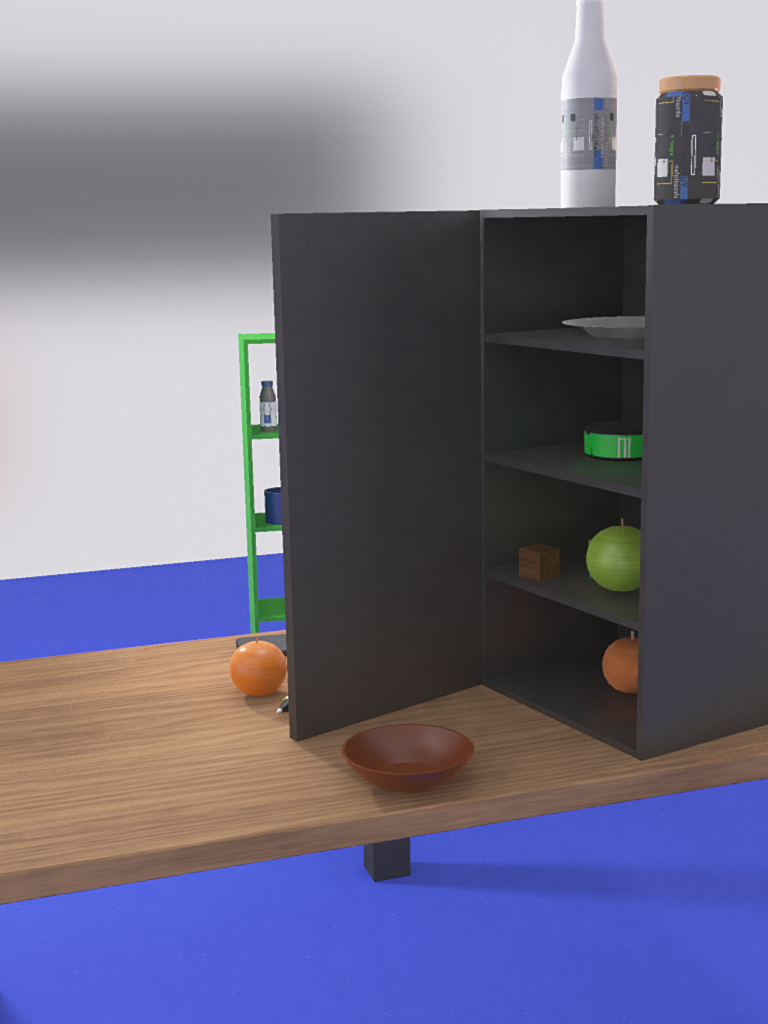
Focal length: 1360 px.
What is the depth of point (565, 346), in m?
1.452
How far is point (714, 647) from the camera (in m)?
1.459
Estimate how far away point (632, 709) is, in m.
1.556
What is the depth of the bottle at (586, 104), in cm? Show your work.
True span ~ 5.8 cm
Edges: (562, 104), (616, 104)
Span in pixels = 616 - 562 = 54 px
Distance from the camera = focal length * true span / span in pixels = 1360 * 5.8 / 54 = 146.1 cm
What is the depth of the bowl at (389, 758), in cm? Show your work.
True span ~ 12.7 cm
Edges: (345, 758), (469, 758)
Span in pixels = 469 - 345 = 124 px
Distance from the camera = focal length * true span / span in pixels = 1360 * 12.7 / 124 = 139.3 cm
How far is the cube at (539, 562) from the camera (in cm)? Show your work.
True span ~ 4.5 cm
Edges: (519, 562), (558, 562)
Span in pixels = 558 - 519 = 39 px
Distance from the camera = focal length * true span / span in pixels = 1360 * 4.5 / 39 = 156.9 cm
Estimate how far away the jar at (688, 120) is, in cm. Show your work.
True span ~ 12.5 cm
Edges: (687, 203), (689, 75)
Span in pixels = sqrt((689 - 687)**2 + (203 - 75)**2) = 128 px
Distance from the camera = focal length * true span / span in pixels = 1360 * 12.5 / 128 = 132.8 cm
